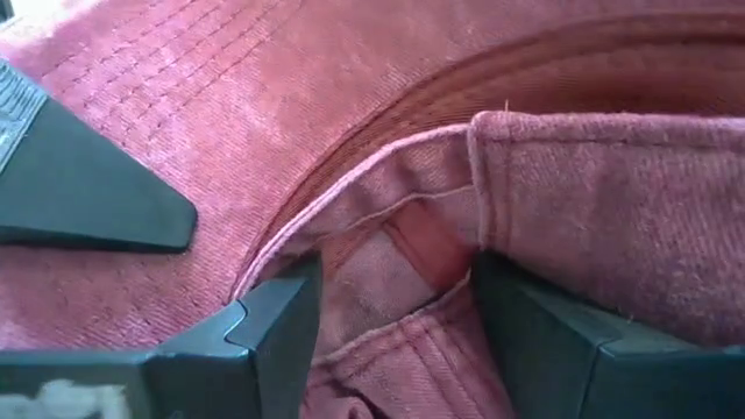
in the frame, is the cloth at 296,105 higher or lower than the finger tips Higher.
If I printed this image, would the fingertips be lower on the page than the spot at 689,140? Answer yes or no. Yes.
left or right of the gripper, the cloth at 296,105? Left.
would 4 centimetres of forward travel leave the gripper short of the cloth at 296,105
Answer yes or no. No.
